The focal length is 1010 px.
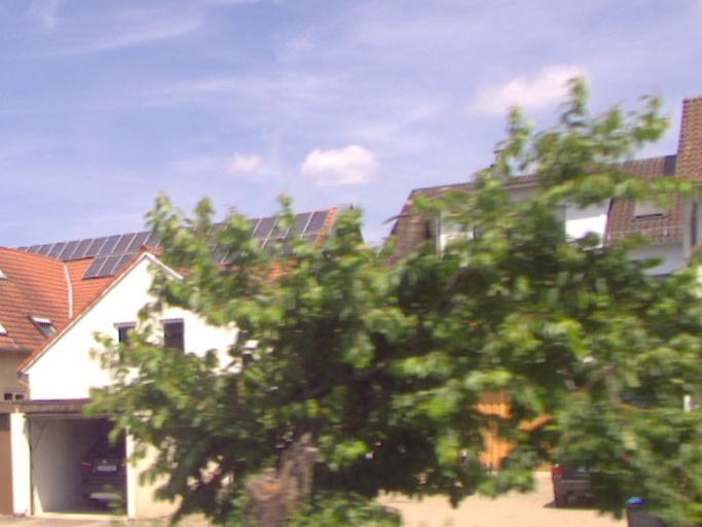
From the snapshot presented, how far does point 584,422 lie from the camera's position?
5.93m

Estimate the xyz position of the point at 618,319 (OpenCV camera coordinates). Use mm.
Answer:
(1510, 338, 6458)

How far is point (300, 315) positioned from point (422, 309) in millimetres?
1027

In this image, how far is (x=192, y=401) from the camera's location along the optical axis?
6.51 meters

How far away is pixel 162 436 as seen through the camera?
6.83m

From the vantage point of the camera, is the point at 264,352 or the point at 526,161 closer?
the point at 526,161

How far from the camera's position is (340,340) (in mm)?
6956

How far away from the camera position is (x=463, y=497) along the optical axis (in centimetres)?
857

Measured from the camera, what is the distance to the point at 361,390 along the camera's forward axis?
7.07 m

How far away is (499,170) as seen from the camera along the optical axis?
6.92 meters

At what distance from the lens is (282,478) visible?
6.52m

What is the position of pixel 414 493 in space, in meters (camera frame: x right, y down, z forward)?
(0.53, 1.85, 8.67)

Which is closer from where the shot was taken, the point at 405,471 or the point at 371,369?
the point at 371,369

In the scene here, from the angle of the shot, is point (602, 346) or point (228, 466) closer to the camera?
point (602, 346)

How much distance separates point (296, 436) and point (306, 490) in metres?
0.65

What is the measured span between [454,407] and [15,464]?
17.0 metres

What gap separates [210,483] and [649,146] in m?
3.63

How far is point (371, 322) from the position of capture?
642 centimetres

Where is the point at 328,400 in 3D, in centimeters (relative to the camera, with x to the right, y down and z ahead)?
(-15, 88, 692)

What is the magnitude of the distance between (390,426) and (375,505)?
627 mm

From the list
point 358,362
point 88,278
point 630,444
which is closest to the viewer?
point 630,444

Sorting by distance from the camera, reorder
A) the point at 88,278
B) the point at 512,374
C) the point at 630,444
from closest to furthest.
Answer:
the point at 630,444, the point at 512,374, the point at 88,278

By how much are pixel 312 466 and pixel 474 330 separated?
1.91 m
